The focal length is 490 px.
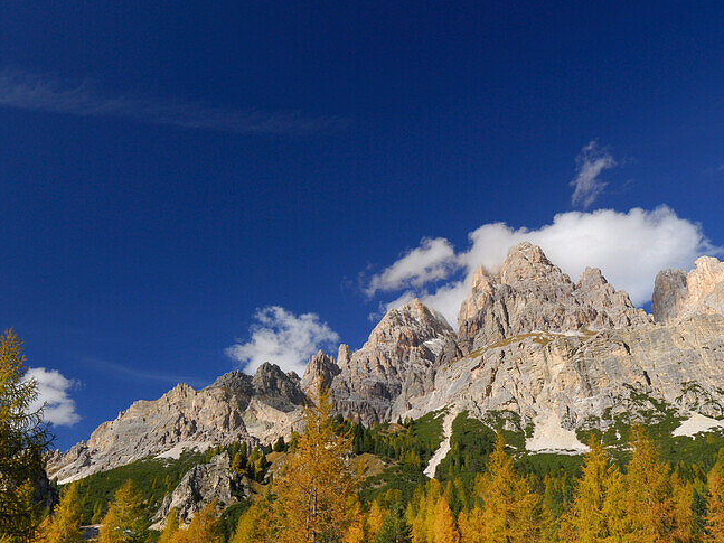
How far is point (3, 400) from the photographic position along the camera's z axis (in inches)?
640

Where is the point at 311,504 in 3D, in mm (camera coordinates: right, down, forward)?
(-2102, 9905, 19546)

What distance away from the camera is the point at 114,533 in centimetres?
4464

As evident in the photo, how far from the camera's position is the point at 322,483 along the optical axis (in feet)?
65.5

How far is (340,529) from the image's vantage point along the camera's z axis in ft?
63.4

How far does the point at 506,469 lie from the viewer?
135 ft

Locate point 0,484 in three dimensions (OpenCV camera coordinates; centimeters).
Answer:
(-1149, 689, 1493)

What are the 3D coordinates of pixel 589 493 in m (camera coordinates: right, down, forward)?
(16.67, 16.54, 34.32)

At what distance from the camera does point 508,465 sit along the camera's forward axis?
42.6 meters

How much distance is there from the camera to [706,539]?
33685 mm

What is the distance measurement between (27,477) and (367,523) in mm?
45255

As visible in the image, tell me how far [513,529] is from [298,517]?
80.4 ft

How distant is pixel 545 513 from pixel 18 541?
36648 millimetres

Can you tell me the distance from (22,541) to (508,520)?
34276 mm

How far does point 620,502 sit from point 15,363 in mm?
36355

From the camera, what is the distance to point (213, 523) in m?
53.6

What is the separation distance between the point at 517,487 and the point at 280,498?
2647 centimetres

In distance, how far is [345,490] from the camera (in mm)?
19858
